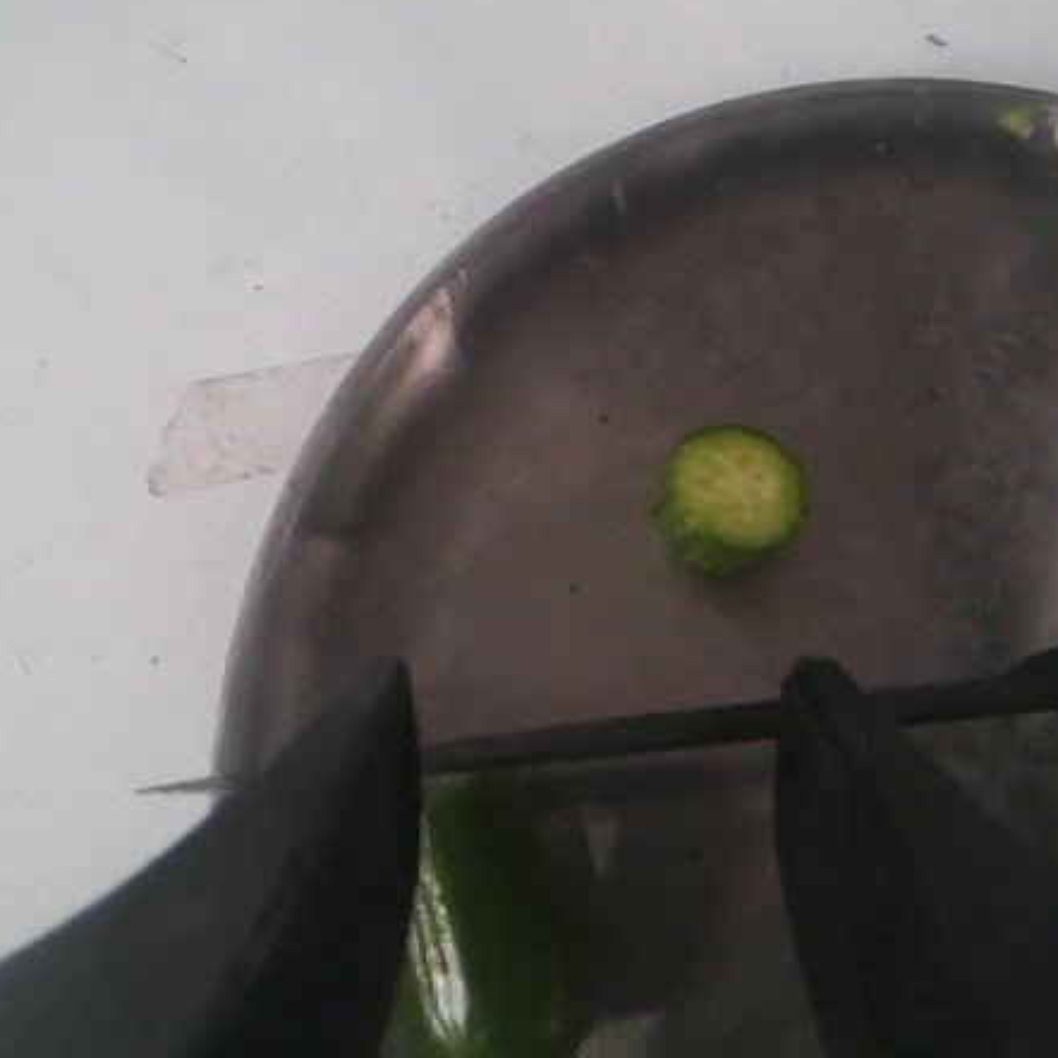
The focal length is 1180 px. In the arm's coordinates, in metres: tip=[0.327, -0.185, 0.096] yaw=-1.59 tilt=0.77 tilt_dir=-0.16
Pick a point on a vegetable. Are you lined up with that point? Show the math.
Vegetable: at (482, 927)
Going straight down, the gripper lands at: (536, 810)
Error right in the picture ≈ -0.008 m
Error up in the picture ≈ -0.016 m
Picture right, in the arm's axes = (cos(yaw), sin(yaw)) = (cos(-1.59), sin(-1.59)) = (-0.019, -1.000)
Picture up, in the arm's axes = (-sin(yaw), cos(yaw)) = (1.000, -0.019)
Move = error right · picture right + error up · picture up = -0.008 · (-0.019, -1.000) + (-0.016) · (1.000, -0.019) = (-0.016, 0.008) m
Goal = tip + move = (0.327, -0.185) + (-0.016, 0.008) = (0.311, -0.177) m
Length of the move = √((-0.016)² + 0.008²) = 0.018 m
Lined up (within 0.02 m)? 0.018 < 0.02, so yes
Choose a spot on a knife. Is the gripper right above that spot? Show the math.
Knife: at (700, 731)
Going straight down, the gripper lands at: (536, 810)
Error right in the picture ≈ 0.028 m
Error up in the picture ≈ 0.014 m
Picture right, in the arm's axes = (cos(yaw), sin(yaw)) = (cos(-1.59), sin(-1.59)) = (-0.019, -1.000)
Picture up, in the arm's axes = (-sin(yaw), cos(yaw)) = (1.000, -0.019)
Move = error right · picture right + error up · picture up = 0.028 · (-0.019, -1.000) + 0.014 · (1.000, -0.019) = (0.013, -0.028) m
Goal = tip + move = (0.327, -0.185) + (0.013, -0.028) = (0.340, -0.213) m
Length of the move = √(0.013² + (-0.028)²) = 0.031 m
Lined up (within 0.02 m)? 0.031 ≥ 0.02, so no
